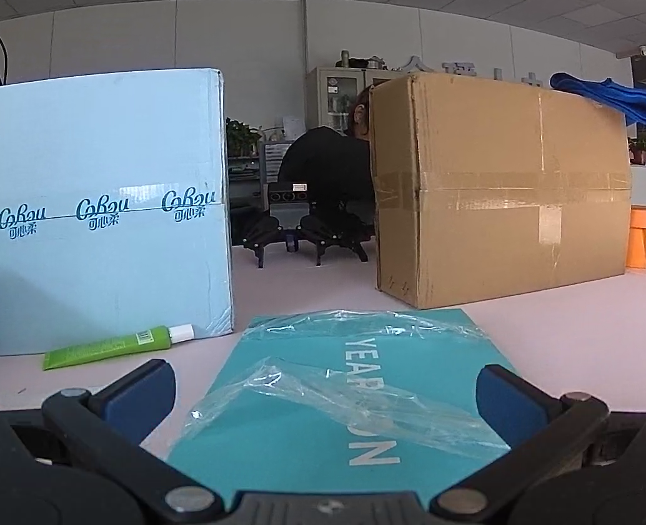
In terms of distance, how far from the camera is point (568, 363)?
0.341 meters

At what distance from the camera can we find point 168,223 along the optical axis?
0.422 meters

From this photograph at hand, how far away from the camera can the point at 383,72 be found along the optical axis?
3.634 meters

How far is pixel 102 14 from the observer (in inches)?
132.02

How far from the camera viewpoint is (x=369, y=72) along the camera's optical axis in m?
3.604

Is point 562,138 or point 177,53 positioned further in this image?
point 177,53

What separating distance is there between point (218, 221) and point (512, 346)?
29.8cm

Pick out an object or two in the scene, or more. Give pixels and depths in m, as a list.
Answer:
- green tube [115,346]: 0.398 m
- teal booklet [340,401]: 0.244 m

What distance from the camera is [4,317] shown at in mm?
378

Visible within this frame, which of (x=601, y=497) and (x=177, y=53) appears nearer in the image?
(x=601, y=497)

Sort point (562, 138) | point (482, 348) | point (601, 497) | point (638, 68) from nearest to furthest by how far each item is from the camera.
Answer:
point (601, 497), point (482, 348), point (562, 138), point (638, 68)

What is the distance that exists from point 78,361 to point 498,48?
497.6 cm

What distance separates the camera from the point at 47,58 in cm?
328.7

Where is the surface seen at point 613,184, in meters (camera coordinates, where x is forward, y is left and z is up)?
(0.592, -0.435, 0.115)

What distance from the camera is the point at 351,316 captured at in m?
0.368

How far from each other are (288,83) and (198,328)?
379.6cm

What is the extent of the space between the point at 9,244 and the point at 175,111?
8.14 inches

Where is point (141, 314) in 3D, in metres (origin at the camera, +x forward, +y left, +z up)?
(0.425, 0.176, -0.051)
